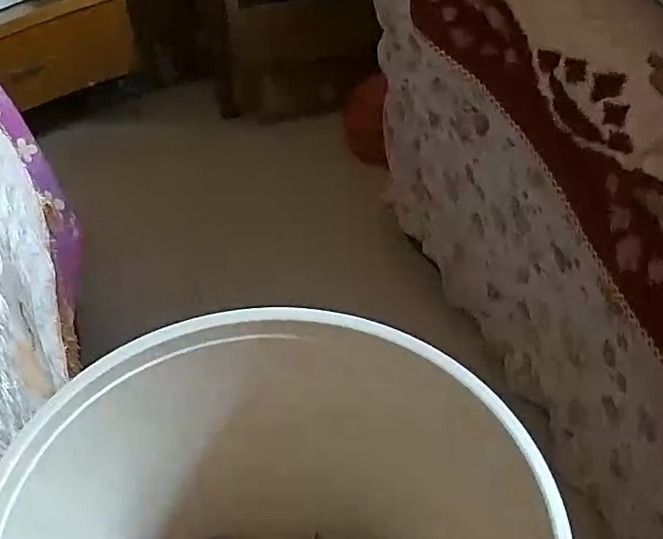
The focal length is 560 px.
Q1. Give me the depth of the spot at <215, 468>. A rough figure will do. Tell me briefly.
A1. That's 34 centimetres.

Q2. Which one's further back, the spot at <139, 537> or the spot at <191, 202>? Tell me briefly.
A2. The spot at <191, 202> is the farther one.

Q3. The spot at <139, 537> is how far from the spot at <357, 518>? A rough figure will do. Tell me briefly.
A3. About 15 centimetres, straight-line.

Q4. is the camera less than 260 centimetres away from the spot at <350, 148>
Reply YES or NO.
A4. YES

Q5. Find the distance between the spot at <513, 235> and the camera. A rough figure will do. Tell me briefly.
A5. Looks like 58 centimetres.

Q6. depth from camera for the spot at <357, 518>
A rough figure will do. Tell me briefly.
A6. I'd estimate 37 centimetres.

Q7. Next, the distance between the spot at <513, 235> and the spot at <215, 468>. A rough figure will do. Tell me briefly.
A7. I'd say 40 centimetres.

